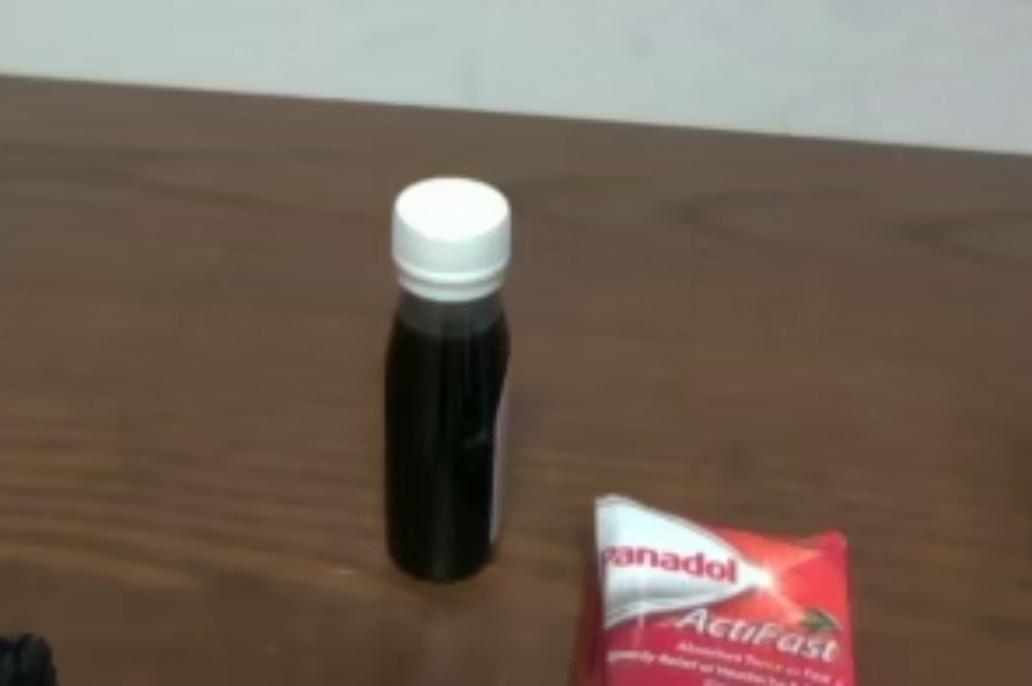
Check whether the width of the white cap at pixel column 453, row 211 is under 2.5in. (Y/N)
Y
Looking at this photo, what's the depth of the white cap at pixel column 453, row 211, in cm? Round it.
28
